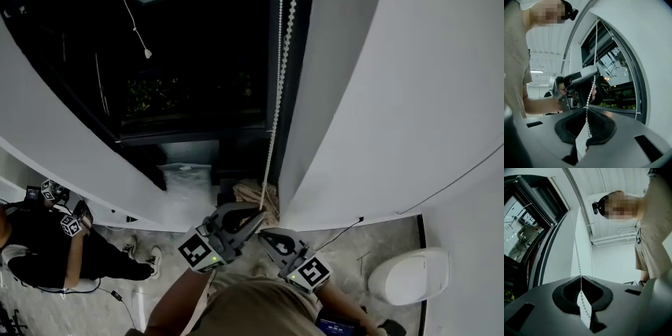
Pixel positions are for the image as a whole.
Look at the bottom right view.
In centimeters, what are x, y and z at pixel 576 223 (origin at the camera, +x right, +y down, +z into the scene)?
(-10.4, -26.8, 42.5)

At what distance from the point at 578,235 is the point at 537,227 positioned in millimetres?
502

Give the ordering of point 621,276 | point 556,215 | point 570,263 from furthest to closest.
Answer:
1. point 621,276
2. point 556,215
3. point 570,263

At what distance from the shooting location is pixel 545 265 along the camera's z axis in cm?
27.5

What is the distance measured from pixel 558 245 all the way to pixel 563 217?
57.5 cm

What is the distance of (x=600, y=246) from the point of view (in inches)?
80.98

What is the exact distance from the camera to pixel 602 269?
161.1 cm

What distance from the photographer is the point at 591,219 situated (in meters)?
1.237

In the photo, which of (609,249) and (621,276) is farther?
(609,249)

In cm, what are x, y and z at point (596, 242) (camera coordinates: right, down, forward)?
(31.5, -37.2, 184.3)

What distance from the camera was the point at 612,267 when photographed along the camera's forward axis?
1.589 m

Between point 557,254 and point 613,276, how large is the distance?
1713 mm

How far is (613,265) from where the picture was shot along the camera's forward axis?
1621 millimetres

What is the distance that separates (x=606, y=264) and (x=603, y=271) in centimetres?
28.0

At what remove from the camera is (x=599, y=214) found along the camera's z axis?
4.148 ft

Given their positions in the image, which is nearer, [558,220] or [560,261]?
[560,261]

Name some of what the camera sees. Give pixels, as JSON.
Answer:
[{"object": "bead chain", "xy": [578, 260]}]

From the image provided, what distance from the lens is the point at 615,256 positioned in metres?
1.754
